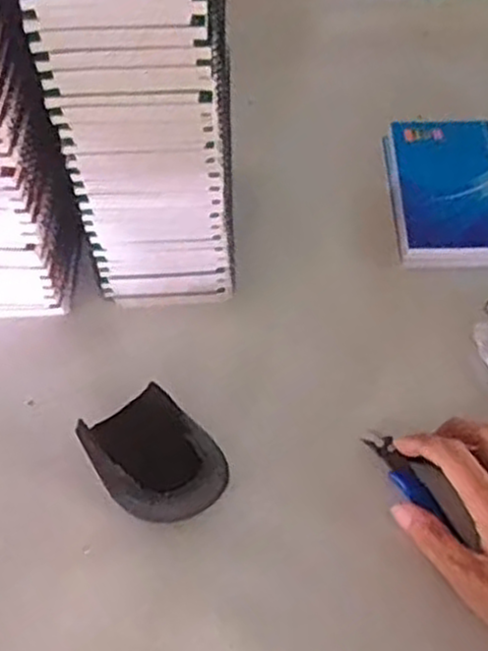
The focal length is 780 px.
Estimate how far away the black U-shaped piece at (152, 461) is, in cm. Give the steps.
Opposite edges: (127, 403), (189, 518)
Real size ≈ 8.0 cm
Apparent size = sqrt((189 - 127)^2 + (518 - 403)^2) = 131 px
Depth = focal length * real size / apparent size = 780 * 8.0 / 131 = 47.6 cm
